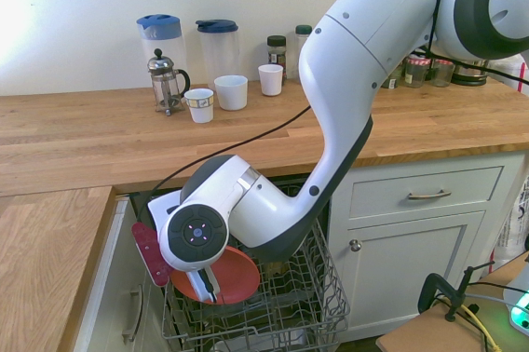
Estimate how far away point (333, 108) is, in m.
0.43
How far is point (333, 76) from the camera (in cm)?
41.4
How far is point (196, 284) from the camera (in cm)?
59.4
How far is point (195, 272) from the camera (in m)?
0.60
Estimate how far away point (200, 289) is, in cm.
59.4
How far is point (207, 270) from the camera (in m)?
0.60
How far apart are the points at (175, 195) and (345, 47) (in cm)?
34.6
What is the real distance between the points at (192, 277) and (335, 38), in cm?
41.2
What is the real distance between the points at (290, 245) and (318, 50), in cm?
25.4
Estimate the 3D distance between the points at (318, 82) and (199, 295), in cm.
38.1
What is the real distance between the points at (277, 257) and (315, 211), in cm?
8.7
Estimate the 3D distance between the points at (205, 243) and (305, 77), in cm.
23.1
